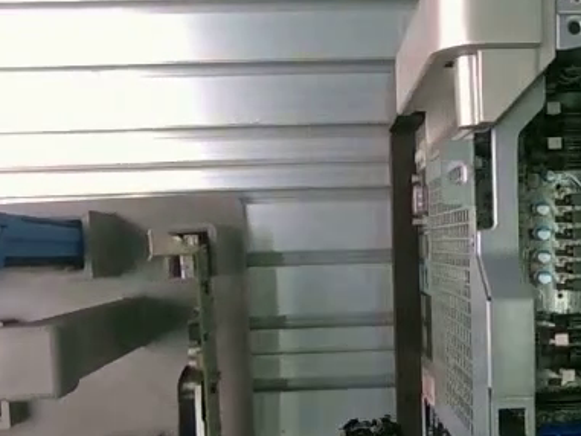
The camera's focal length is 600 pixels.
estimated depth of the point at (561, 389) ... 345 mm
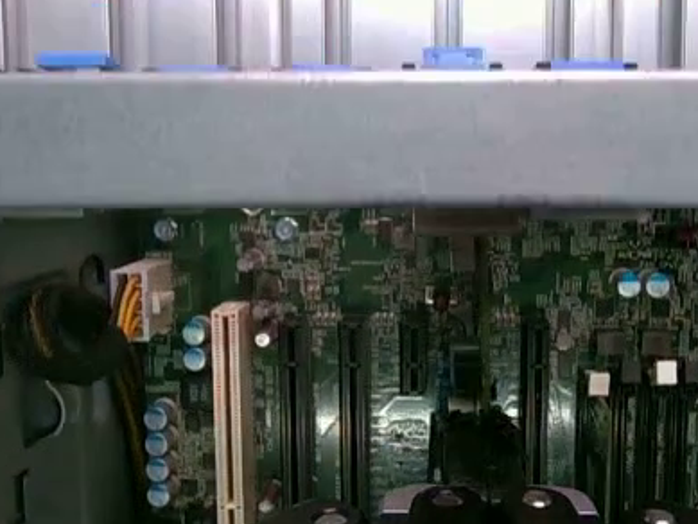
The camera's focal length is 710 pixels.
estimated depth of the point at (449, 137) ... 85 mm
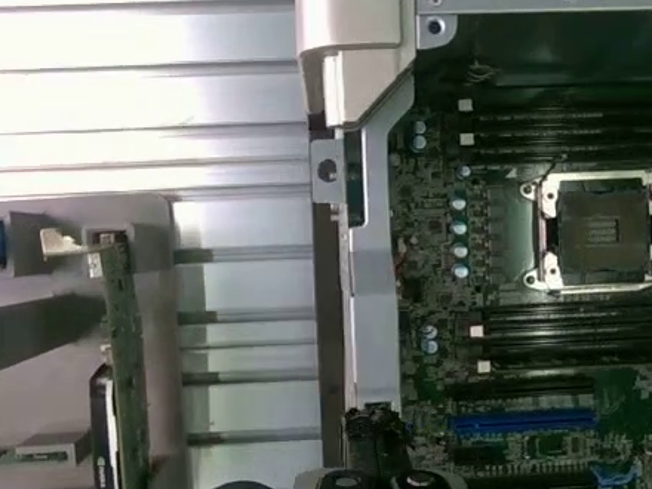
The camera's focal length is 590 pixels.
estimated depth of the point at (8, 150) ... 380 mm
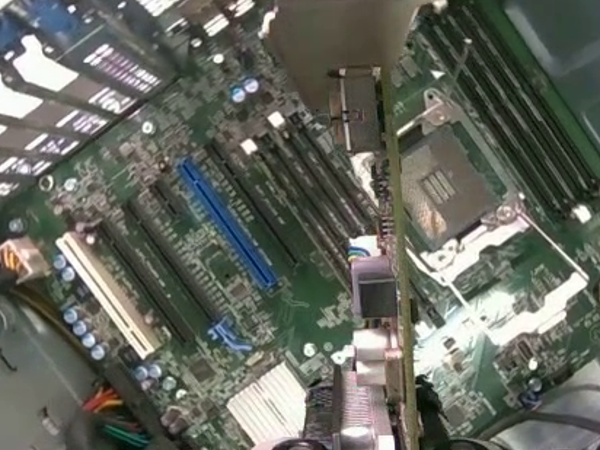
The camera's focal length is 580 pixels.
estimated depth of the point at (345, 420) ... 120 mm
